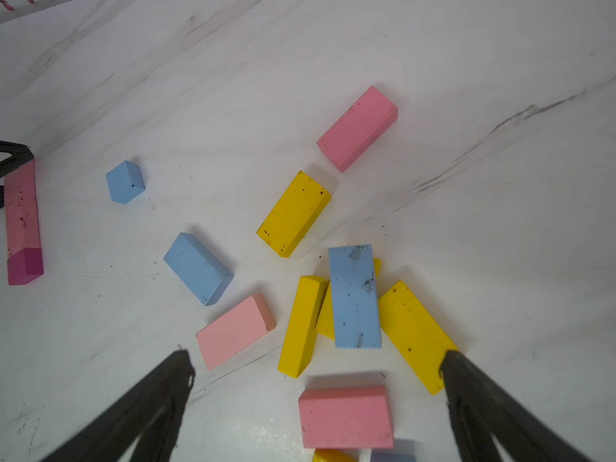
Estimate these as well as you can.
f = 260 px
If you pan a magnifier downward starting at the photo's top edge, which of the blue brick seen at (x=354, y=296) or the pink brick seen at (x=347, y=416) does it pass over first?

the blue brick

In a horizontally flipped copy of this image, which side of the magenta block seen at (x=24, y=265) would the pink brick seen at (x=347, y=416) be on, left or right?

left

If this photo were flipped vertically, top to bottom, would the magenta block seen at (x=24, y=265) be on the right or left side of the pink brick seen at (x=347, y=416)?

left

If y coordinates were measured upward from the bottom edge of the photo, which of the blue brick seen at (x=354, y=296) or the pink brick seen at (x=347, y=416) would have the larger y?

the blue brick

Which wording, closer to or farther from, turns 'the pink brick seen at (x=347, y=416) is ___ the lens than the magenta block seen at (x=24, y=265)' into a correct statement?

closer to

